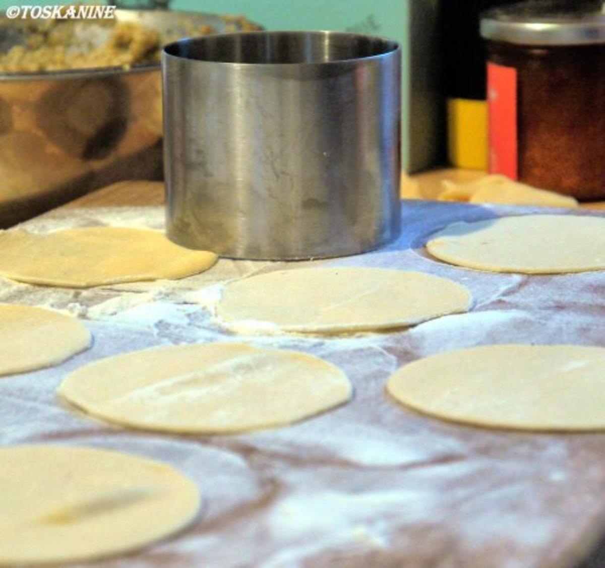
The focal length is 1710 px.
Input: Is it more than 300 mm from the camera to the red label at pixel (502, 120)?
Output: Yes.
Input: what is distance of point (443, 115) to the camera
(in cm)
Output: 81.4 cm.
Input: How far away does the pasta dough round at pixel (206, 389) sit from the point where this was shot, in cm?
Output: 47.8 cm.
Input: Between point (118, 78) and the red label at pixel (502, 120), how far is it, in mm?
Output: 187 mm.
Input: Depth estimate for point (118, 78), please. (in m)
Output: 0.644 m.
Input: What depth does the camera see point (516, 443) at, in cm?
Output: 45.1 cm.
